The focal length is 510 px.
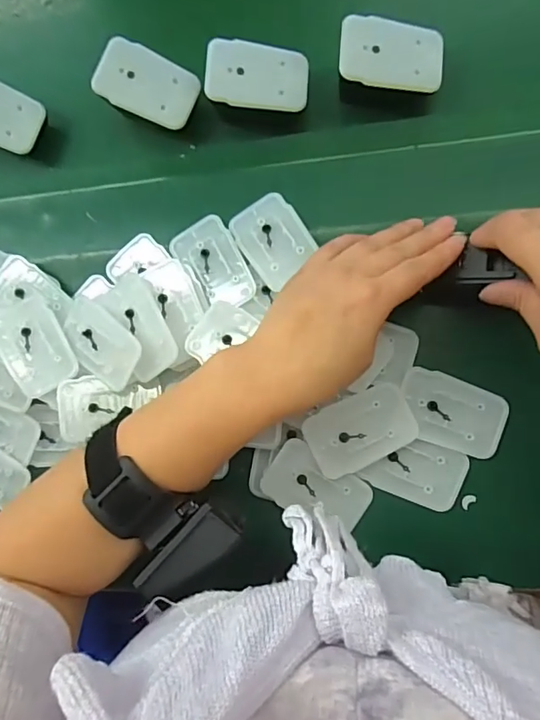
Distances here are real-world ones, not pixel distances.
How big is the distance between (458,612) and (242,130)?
34.5 cm

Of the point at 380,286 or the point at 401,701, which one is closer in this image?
the point at 401,701

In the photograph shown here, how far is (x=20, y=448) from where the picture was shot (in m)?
0.37

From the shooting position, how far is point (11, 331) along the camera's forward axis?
36.0 cm

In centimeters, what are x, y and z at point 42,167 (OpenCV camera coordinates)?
(-17.9, -15.1, 39.8)

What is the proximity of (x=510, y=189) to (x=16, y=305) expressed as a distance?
0.64 meters

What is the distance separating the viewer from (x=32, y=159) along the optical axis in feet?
1.29

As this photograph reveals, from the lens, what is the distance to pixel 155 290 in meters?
0.35

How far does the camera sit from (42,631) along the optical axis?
249 mm

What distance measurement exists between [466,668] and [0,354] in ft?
1.09

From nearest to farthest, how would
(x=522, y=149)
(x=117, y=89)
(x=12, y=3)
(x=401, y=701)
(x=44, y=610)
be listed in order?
(x=401, y=701) < (x=44, y=610) < (x=117, y=89) < (x=12, y=3) < (x=522, y=149)

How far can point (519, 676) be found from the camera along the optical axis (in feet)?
0.61

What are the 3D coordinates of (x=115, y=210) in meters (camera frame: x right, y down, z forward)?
(-0.116, -0.113, 0.380)

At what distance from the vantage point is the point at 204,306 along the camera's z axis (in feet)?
1.14

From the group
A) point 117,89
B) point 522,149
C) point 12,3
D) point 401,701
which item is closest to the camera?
point 401,701

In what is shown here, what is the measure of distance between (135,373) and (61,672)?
194 millimetres

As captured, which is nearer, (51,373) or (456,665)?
(456,665)

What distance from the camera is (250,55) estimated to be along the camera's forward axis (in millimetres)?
339

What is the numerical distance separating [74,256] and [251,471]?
0.21m

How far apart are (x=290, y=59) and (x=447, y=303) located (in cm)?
20.3

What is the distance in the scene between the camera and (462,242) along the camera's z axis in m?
0.31

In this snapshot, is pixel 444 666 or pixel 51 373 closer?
pixel 444 666

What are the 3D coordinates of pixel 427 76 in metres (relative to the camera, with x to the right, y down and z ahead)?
(0.102, -0.184, 0.329)
